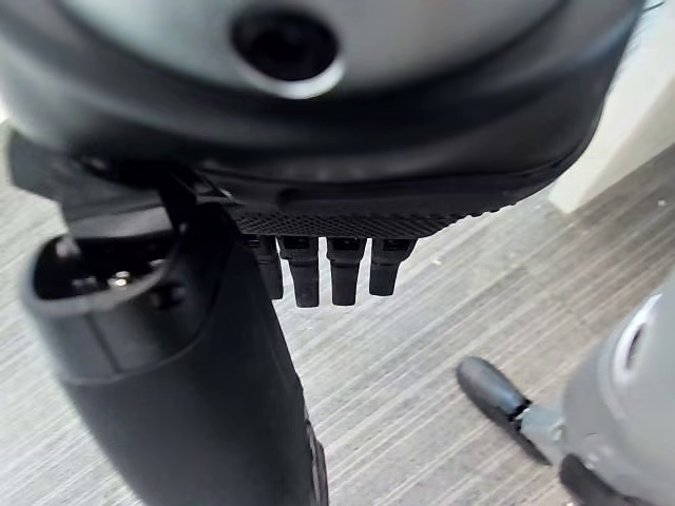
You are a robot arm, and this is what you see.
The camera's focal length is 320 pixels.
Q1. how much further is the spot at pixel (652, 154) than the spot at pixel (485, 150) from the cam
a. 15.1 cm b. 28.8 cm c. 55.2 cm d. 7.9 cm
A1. c

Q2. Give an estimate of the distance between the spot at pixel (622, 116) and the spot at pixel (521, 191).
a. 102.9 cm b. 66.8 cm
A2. b

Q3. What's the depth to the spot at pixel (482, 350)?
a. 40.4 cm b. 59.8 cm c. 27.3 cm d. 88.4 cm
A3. b

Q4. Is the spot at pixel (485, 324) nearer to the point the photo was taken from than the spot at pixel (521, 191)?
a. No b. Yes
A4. a

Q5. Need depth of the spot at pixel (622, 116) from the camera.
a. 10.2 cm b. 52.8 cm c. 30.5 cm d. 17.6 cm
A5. b

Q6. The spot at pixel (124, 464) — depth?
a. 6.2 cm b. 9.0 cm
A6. a

